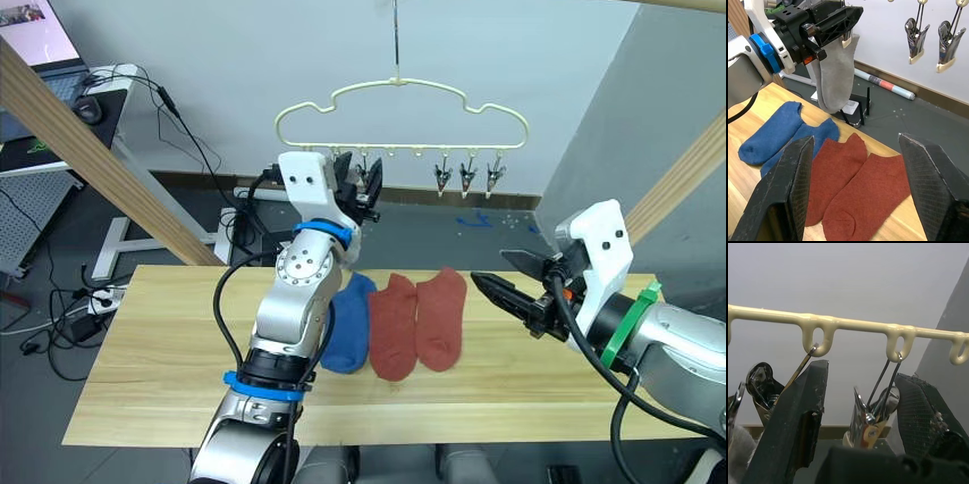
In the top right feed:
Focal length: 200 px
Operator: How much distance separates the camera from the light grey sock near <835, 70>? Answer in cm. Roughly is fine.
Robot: ~35 centimetres
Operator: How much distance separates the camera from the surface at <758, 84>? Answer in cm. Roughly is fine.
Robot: ~22 centimetres
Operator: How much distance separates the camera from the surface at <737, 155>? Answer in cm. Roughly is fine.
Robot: ~41 centimetres
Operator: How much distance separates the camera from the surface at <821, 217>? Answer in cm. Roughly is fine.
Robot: ~31 centimetres
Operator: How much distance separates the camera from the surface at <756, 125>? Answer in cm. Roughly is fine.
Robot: ~46 centimetres
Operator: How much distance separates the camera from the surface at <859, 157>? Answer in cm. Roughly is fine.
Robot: ~37 centimetres
